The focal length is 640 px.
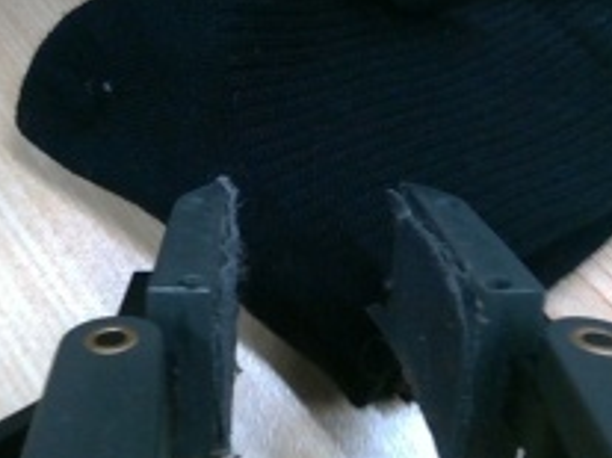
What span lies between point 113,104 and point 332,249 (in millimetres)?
49

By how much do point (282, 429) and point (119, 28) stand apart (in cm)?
8.1

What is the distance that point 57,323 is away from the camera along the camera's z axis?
123 millimetres

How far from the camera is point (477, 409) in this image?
0.07 metres

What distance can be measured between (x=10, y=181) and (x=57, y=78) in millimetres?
29

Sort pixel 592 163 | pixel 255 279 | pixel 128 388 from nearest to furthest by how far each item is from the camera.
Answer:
pixel 128 388, pixel 255 279, pixel 592 163

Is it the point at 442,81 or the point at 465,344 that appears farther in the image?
the point at 442,81

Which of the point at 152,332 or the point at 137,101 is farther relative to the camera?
the point at 137,101

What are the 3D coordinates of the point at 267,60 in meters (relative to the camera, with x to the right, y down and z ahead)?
(-0.007, -0.032, 0.120)

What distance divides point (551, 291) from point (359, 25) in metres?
0.07

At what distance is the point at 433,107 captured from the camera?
12.9cm

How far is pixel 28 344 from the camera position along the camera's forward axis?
0.395 feet

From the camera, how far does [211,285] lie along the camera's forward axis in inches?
2.79

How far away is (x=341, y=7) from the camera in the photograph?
0.439 feet

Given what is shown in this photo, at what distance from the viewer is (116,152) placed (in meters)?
0.12

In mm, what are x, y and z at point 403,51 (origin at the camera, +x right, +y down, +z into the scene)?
(20, -37, 133)

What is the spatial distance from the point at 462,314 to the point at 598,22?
3.61 inches

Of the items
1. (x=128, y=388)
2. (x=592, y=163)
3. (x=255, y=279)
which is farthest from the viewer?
(x=592, y=163)

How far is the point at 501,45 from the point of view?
0.448ft

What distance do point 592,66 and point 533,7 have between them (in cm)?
1.8

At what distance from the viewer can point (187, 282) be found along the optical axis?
71 mm

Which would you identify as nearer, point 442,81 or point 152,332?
point 152,332

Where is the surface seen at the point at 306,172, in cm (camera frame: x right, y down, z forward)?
(0.0, -1.0, 11.3)
